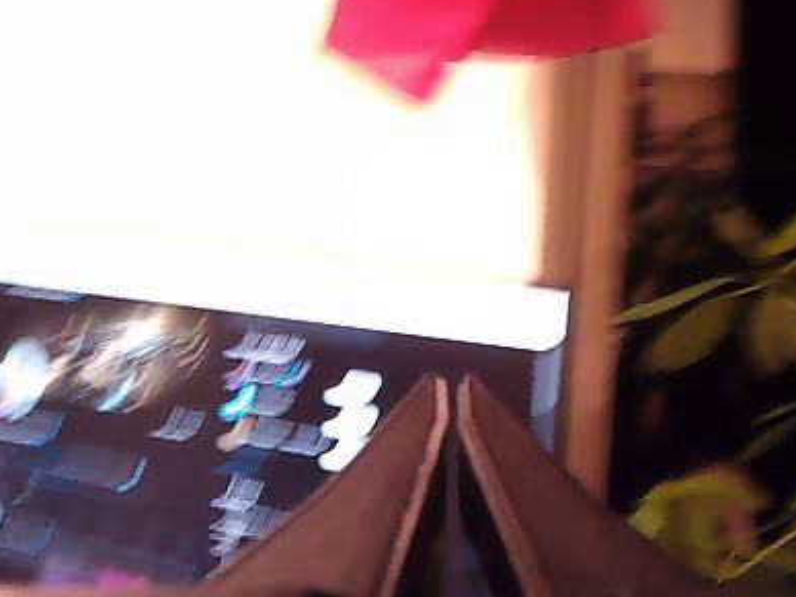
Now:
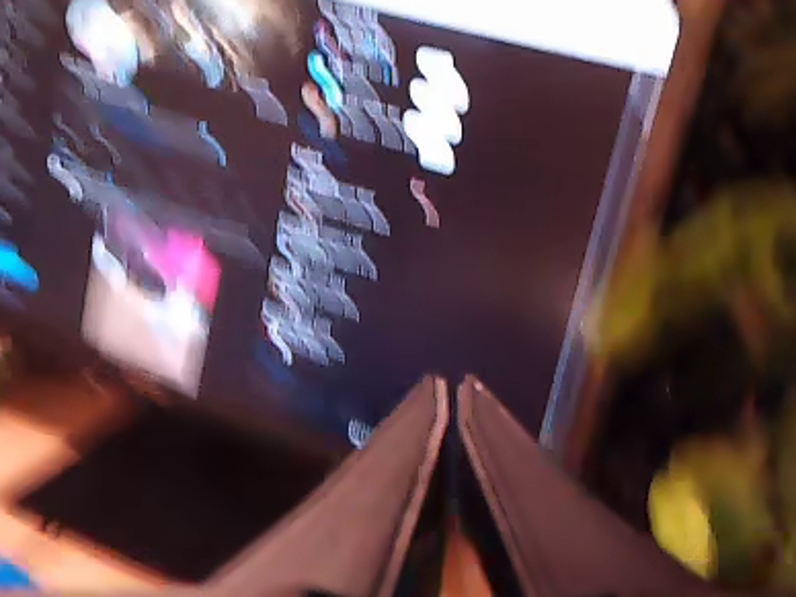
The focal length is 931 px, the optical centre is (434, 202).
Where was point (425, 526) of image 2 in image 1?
on the gripper
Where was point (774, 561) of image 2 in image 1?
out of view
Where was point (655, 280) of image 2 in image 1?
hidden
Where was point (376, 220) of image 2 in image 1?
hidden
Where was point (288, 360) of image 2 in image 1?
out of view
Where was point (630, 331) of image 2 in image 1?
out of view
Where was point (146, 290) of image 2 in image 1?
out of view
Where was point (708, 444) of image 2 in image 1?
out of view
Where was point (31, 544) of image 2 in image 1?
out of view
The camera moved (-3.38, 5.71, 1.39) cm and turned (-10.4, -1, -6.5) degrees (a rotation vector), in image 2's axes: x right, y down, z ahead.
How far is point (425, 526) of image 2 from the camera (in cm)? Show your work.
Match in image 1: it moves with the camera, so can't triangulate
Estimated depth ≈ 10.3 cm
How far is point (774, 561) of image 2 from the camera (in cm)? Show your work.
Match in image 1: out of view, so can't triangulate
Estimated depth ≈ 45.7 cm
